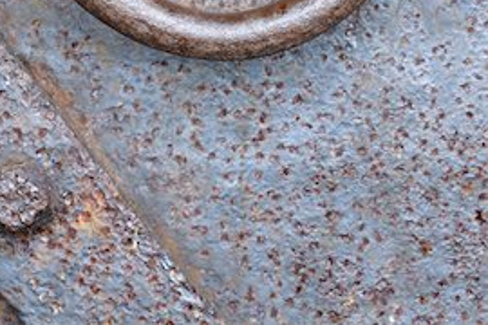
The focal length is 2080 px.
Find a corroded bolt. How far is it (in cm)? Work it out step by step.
Pixel: (17, 195)
Opposite edges: (13, 159), (20, 232)
Size in the image = sqrt((20 - 13)^2 + (232 - 159)^2) = 73 px
True size ≈ 2.2 cm
Distance = focal length * true size / size in the image = 2080 * 2.2 / 73 = 62.7 cm
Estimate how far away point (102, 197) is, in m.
0.630
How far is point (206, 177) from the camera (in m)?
0.639
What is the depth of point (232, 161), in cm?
63.9
